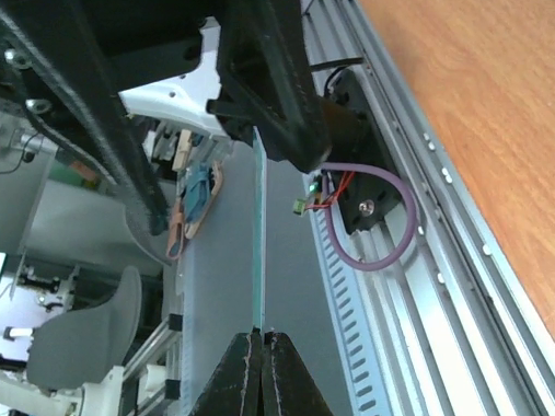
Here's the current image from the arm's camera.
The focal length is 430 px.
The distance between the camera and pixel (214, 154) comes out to 834 mm.
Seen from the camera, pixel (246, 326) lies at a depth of 543 mm.
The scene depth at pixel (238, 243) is 632 mm.
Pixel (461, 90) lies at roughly 345 mm from the camera.
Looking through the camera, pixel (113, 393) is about 877 mm away.
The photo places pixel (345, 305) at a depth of 391 mm.
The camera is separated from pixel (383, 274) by 363 mm.
